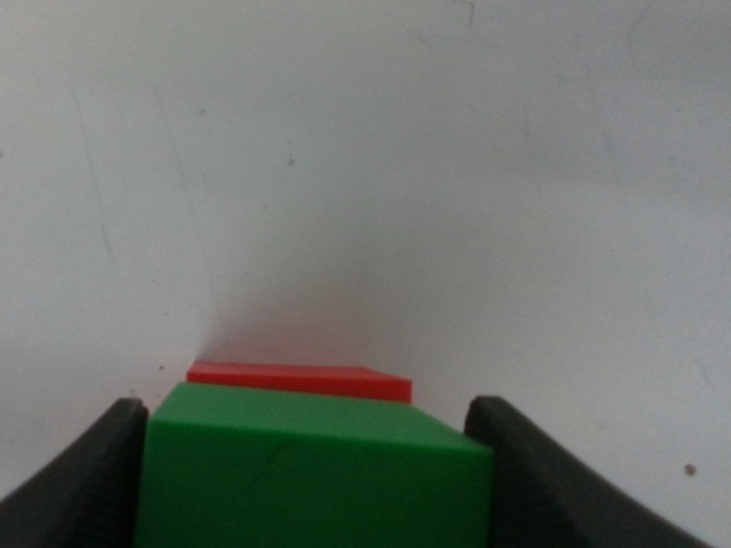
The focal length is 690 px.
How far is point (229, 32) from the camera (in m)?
0.203
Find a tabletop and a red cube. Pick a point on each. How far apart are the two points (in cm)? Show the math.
Tabletop: at (105, 198), depth ≈ 19.7 cm
Red cube: at (300, 378), depth ≈ 19.2 cm
Gap in the image plane ≈ 7.5 cm
Depth gap = 19.7 - 19.2 = 0.5 cm
Straight-line distance = √(gap in the image plane² + depth gap²) = √(7.5² + 0.5²) = 7.5 cm
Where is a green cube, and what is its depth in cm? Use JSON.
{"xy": [308, 472], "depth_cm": 10.2}
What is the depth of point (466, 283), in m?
0.205
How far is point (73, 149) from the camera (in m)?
0.197
